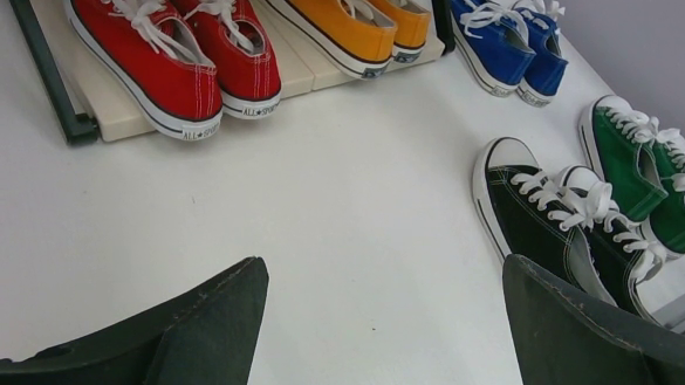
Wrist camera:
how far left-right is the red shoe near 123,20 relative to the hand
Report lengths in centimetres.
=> Left 23.7 cm
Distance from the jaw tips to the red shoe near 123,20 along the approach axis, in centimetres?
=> 31.1 cm
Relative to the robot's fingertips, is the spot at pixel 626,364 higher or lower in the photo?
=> Lower
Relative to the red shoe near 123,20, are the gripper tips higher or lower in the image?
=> Lower
